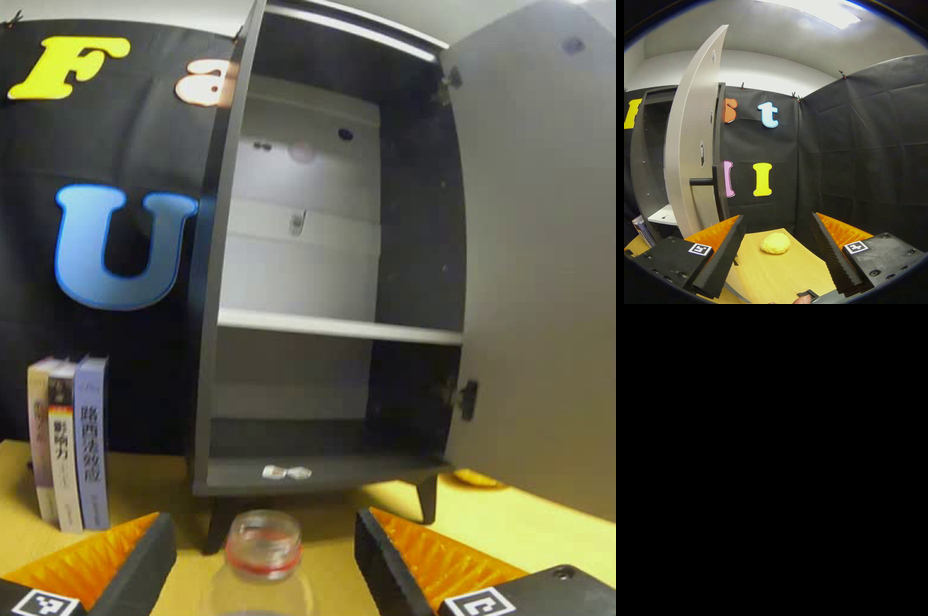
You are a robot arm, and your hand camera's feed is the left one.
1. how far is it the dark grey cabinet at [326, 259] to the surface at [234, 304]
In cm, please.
19.9
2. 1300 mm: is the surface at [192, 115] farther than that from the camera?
No
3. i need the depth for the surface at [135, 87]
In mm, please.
753
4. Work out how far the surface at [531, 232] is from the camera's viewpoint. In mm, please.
411
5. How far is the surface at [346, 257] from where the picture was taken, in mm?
743
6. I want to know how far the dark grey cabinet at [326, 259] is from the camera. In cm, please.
72.5
